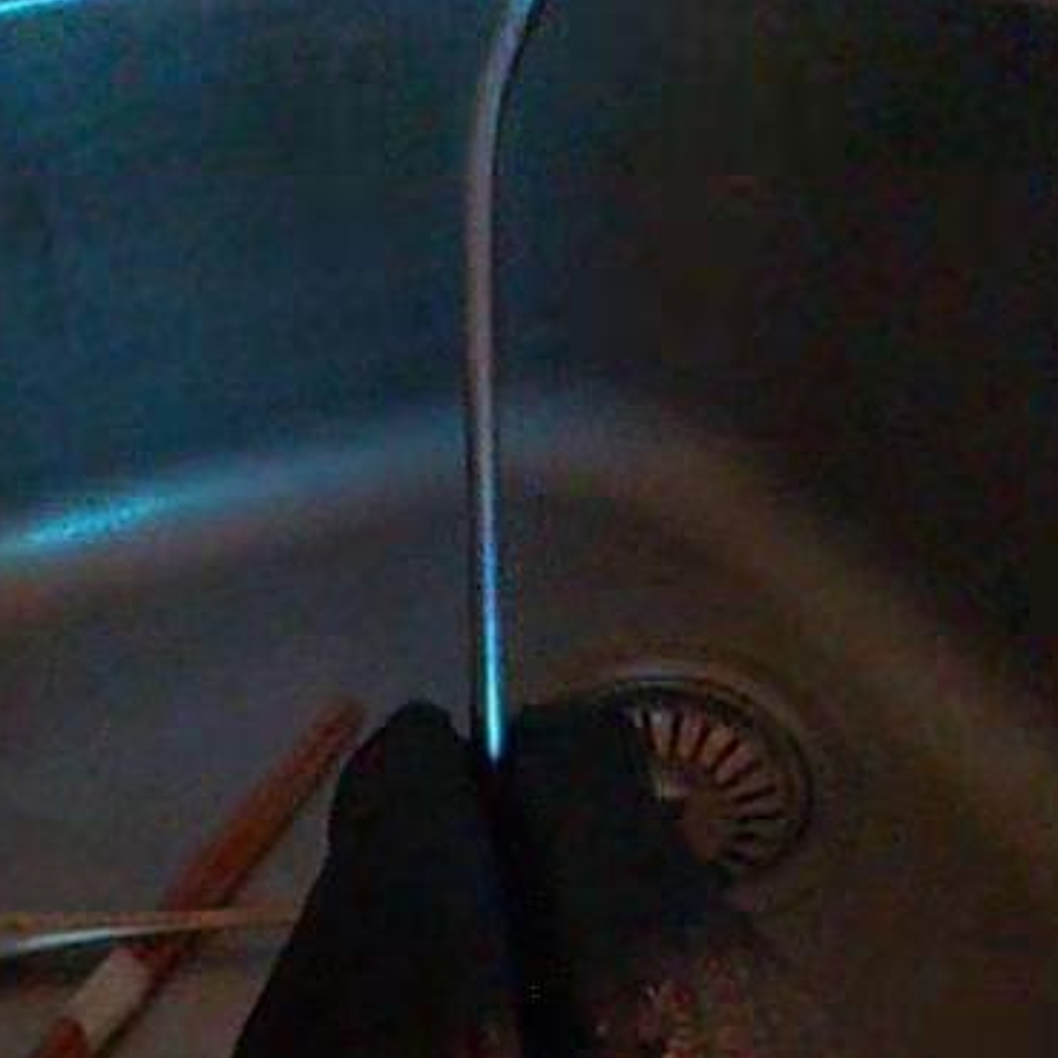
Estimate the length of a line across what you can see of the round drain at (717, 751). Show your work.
True size ≈ 7.0 cm
Edges: (669, 679), (789, 859)
Size in the image = sqrt((789 - 669)^2 + (859 - 679)^2) = 216 px
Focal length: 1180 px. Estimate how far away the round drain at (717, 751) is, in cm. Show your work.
Distance from the camera = focal length * true size / size in the image = 1180 * 7.0 / 216 = 38.2 cm
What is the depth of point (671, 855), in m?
0.075
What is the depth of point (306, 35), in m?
0.329
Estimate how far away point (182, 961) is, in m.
0.319
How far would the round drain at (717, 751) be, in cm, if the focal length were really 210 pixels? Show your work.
Distance from the camera = focal length * true size / size in the image = 210 * 7.0 / 216 = 6.8 cm
